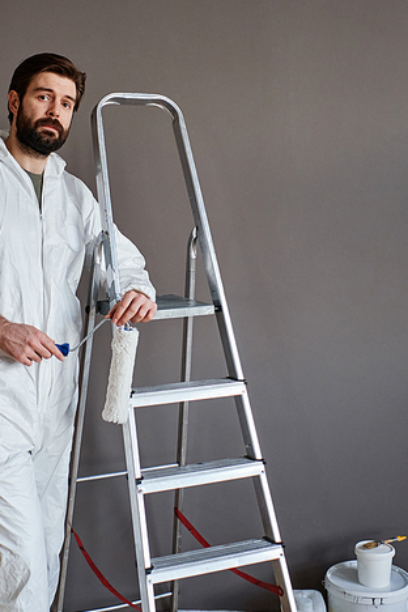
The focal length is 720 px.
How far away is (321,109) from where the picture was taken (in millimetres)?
2485

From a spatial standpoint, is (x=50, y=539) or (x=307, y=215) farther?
(x=307, y=215)

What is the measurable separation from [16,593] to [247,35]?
1.86 m

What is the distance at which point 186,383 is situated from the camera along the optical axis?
1.90m

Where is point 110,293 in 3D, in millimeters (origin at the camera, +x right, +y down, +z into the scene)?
(-243, -32, 1873)

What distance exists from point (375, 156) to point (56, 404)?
1358 millimetres

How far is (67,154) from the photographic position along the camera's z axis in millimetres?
2420

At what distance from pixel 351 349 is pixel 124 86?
1179 millimetres

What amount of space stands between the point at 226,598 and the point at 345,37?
197cm

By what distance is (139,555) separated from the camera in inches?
67.8

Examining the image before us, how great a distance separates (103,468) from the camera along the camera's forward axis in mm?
2495

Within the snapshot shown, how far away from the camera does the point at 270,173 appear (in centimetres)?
248

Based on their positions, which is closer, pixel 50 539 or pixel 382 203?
pixel 50 539

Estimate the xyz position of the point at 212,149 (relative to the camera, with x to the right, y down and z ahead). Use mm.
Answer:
(27, -526, 2458)

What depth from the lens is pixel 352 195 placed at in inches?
98.6

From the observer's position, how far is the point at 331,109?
2488mm

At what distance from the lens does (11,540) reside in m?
1.80

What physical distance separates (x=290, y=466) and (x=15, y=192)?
1.32 meters

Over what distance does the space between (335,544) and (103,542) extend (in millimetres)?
810

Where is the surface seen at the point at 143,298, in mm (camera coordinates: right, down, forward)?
(-153, -18, 1816)

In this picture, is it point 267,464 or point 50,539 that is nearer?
point 50,539
